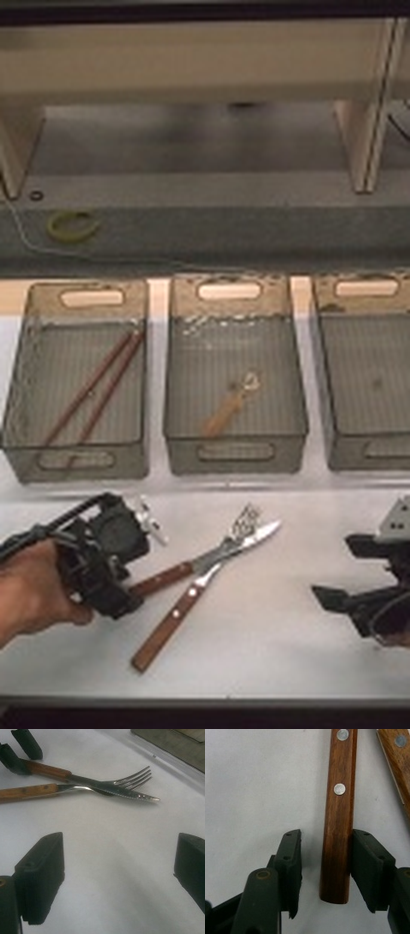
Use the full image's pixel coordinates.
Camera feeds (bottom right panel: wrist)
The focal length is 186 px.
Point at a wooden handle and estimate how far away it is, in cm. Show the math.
Location: (337, 819)
Endpoints: (333, 902), (342, 741)
Size in the image = √((342 − 333)² + (902 − 741)²) = 161 px
Physical size ≈ 8.4 cm
Distance = focal length × physical size / size in the image = 186 × 8.4 / 161 = 9.7 cm
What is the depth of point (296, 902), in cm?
7.2
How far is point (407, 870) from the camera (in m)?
0.07
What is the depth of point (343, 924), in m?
0.11
